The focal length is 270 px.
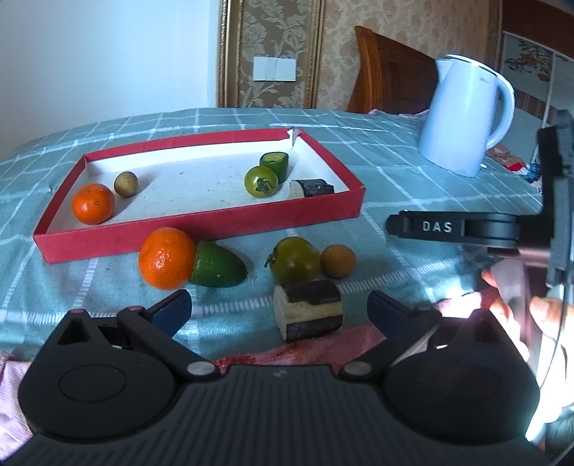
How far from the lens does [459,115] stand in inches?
15.05

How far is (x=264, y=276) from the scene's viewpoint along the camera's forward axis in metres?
0.194

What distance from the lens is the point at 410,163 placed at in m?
0.425

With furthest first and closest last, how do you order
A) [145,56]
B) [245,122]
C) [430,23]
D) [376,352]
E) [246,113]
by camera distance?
[430,23] > [145,56] > [246,113] > [245,122] > [376,352]

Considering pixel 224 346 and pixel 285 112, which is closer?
pixel 224 346

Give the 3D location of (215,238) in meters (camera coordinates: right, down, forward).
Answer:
(-0.053, 0.011, 0.218)

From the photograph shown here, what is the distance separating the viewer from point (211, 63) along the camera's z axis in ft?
2.459

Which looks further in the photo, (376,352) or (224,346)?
(224,346)

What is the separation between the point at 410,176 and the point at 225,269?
1.088 ft

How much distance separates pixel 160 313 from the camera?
10.3 cm

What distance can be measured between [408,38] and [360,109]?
63.9 cm

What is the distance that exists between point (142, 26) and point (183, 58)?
19.3cm

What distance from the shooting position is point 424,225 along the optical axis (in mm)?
154

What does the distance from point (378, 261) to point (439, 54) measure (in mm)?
1882

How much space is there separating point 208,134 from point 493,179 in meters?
0.579

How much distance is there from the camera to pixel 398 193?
1.065ft

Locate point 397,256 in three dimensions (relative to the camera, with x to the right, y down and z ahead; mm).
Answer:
(106, 27, 223)

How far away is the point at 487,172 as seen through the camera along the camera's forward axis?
1.547 ft

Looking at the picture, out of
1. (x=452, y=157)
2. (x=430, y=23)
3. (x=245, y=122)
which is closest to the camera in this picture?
(x=452, y=157)

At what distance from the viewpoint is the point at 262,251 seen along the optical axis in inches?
8.51

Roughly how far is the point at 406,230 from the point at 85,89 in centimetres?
93.9

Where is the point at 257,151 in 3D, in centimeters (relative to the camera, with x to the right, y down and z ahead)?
(-3.1, -10.9, 37.6)

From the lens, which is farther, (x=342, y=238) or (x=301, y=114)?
(x=301, y=114)
